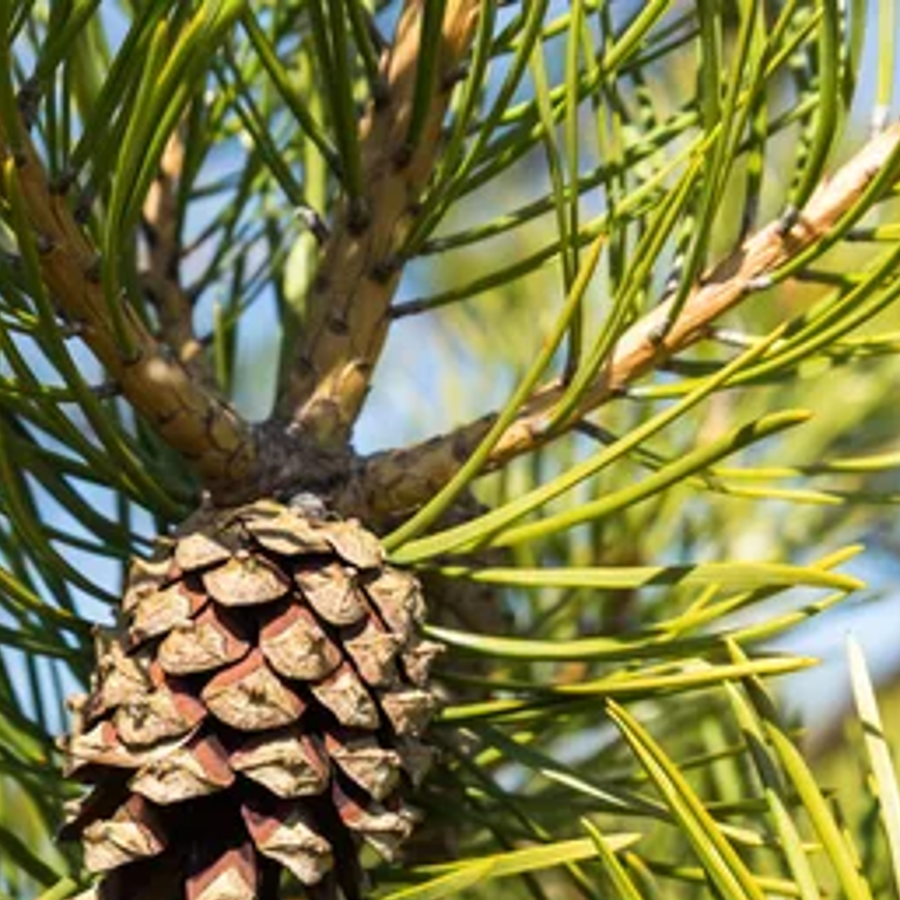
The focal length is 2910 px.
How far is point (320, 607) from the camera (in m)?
0.26
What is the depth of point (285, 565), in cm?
26.5
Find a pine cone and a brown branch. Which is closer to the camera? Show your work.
Pine cone: at (246, 744), depth ≈ 26.3 cm
Brown branch: at (169, 253), depth ≈ 30.7 cm
Compare the depths: 26.3 < 30.7
Closer to the camera: pine cone
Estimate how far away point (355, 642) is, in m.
0.26
